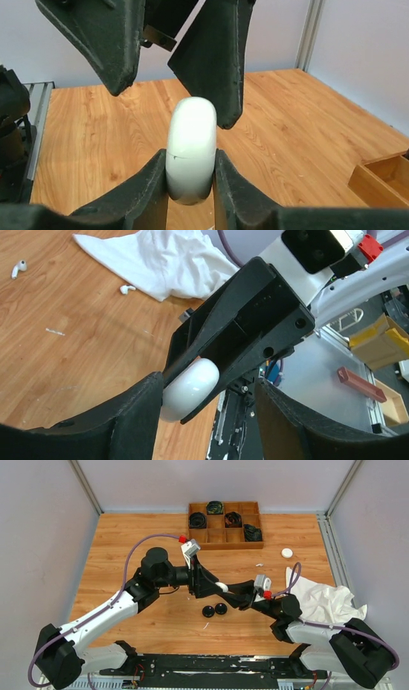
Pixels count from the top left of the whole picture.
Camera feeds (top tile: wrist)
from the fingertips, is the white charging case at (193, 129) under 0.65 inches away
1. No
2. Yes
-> 1. No
